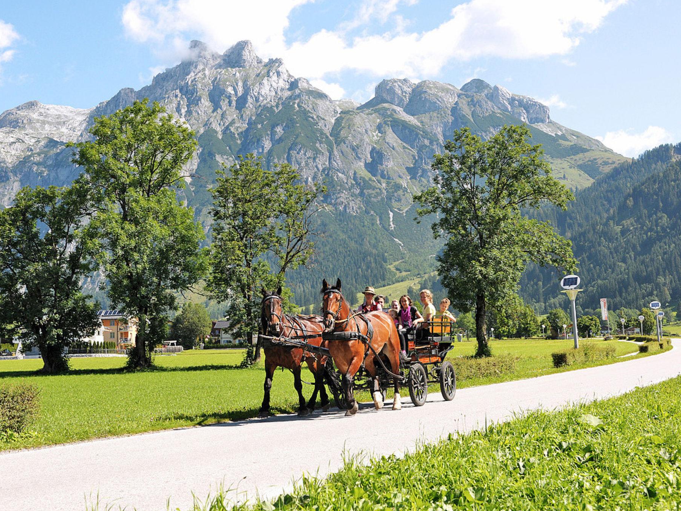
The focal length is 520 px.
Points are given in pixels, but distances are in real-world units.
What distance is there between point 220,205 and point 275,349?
3626 centimetres

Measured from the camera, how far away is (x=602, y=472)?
5311 millimetres

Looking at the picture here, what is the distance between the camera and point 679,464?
5414mm

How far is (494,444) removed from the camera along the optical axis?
6687mm

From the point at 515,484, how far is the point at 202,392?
1927cm

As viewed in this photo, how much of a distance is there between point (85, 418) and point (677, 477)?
1381 cm

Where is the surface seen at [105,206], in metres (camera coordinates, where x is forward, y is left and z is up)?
(41.59, 18.95, 3.97)

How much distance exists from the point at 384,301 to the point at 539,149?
31.5 m

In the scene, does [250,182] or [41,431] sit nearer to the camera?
[41,431]

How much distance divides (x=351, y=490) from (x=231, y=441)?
14.7 feet

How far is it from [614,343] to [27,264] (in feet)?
219

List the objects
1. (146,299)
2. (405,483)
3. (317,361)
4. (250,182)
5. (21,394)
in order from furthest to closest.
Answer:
(250,182) → (146,299) → (317,361) → (21,394) → (405,483)

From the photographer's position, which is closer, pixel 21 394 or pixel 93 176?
pixel 21 394

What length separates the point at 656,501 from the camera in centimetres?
436

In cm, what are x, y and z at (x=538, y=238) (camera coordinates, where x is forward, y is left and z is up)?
(3957, -1520, 133)

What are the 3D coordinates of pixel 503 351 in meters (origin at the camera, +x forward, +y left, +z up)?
(57.40, -18.17, -10.70)

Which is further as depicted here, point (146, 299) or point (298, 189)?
point (298, 189)

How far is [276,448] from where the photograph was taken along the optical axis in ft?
26.6

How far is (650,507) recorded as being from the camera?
13.7 feet

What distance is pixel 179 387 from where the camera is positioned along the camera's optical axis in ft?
83.9

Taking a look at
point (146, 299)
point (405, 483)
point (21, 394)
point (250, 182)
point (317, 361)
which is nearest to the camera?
point (405, 483)

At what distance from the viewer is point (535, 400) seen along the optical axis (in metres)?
13.4

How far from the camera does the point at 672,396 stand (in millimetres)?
11299
